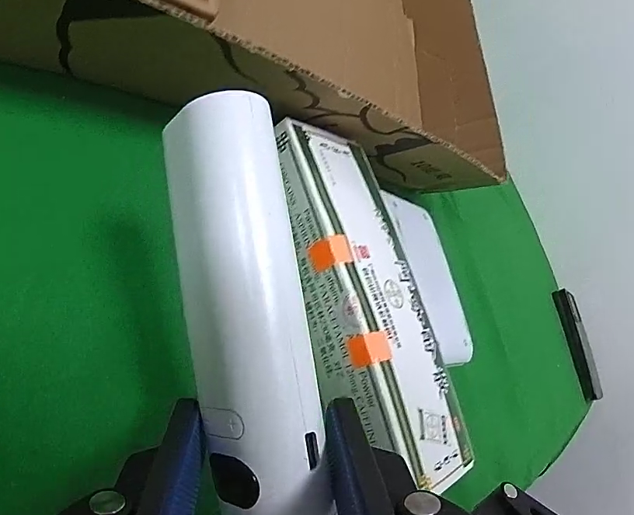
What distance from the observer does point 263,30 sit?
26.4 cm

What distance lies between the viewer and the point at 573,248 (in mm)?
675

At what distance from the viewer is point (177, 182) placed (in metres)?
0.115

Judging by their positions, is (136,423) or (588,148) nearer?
(136,423)

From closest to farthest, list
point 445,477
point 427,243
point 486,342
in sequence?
point 445,477, point 427,243, point 486,342

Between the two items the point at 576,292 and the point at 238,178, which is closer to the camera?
the point at 238,178

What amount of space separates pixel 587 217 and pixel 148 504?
0.753 meters

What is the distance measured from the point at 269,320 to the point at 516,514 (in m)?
0.125

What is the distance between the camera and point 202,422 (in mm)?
108

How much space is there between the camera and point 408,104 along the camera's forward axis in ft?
1.227

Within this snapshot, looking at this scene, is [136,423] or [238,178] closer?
[238,178]

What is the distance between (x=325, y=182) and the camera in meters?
0.216

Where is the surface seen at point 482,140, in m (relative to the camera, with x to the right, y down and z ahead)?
(0.128, -0.091, 0.346)

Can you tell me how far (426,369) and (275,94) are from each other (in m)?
0.142

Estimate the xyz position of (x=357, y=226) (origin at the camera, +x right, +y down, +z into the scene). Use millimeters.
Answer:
(18, -14, 218)

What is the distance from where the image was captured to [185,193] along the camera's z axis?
11.3 centimetres

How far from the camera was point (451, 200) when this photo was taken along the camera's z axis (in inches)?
16.91

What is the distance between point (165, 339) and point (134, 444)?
0.133 ft

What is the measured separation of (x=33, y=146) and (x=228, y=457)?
13.3cm

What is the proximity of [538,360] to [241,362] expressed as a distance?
1.447ft

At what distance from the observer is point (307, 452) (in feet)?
0.335

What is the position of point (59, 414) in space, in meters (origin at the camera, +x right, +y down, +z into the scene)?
(-0.078, 0.047, 0.124)

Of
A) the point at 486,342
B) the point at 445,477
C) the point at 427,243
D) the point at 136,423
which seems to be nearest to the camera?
the point at 136,423
